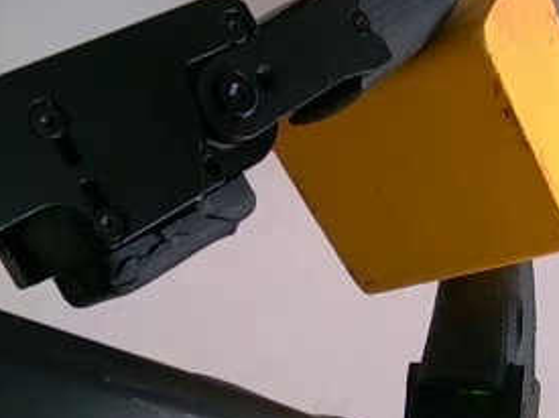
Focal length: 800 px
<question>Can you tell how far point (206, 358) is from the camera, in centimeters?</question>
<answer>It's about 37.2 cm away.</answer>
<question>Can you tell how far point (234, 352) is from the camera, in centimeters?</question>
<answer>It's about 37.1 cm away.</answer>
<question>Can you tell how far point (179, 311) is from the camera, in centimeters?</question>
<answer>It's about 35.0 cm away.</answer>
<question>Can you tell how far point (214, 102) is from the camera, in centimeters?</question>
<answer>It's about 9.3 cm away.</answer>
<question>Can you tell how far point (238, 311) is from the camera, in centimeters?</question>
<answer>It's about 35.4 cm away.</answer>
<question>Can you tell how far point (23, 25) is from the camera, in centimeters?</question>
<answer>It's about 26.6 cm away.</answer>
